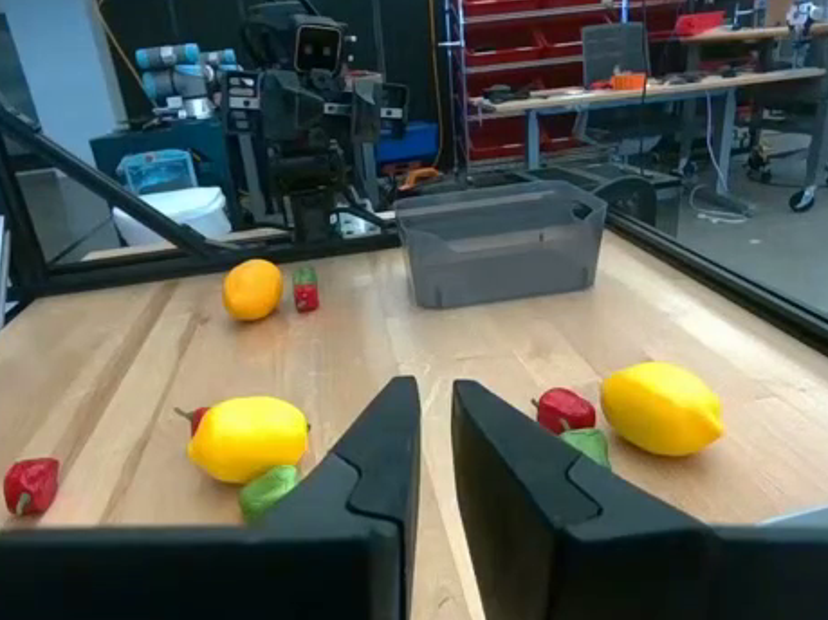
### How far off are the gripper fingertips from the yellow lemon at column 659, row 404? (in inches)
Right now, the yellow lemon at column 659, row 404 is 10.4 inches from the gripper tips.

